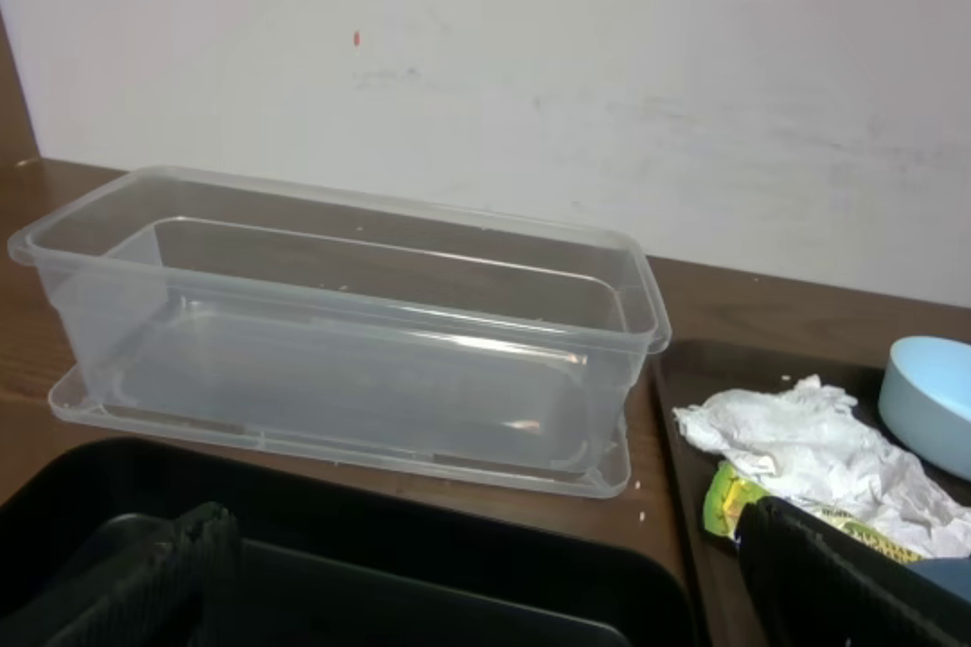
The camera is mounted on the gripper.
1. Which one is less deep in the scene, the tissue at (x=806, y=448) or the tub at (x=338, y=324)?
the tub
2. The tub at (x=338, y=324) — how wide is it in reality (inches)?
6.7 inches
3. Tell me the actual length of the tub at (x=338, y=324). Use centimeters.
29.9 centimeters
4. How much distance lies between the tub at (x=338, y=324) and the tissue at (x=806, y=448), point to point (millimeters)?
288 millimeters
